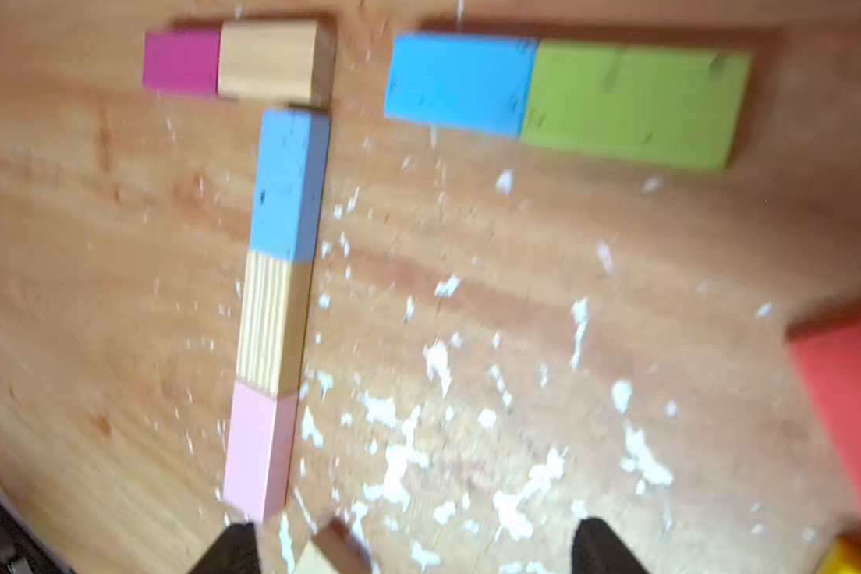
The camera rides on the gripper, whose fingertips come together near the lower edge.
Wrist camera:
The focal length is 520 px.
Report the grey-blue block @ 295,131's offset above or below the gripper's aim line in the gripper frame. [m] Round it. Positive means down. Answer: -0.03
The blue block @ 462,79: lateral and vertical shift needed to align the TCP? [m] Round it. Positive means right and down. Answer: (0.01, -0.06)
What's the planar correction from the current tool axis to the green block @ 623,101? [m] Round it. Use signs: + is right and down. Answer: (0.06, -0.05)
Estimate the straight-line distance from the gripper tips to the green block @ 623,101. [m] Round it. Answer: 0.13
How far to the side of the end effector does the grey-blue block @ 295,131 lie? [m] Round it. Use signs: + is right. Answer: -0.06
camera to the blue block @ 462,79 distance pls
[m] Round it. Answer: 0.19
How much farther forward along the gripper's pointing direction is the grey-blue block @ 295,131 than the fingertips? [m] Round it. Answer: 0.16
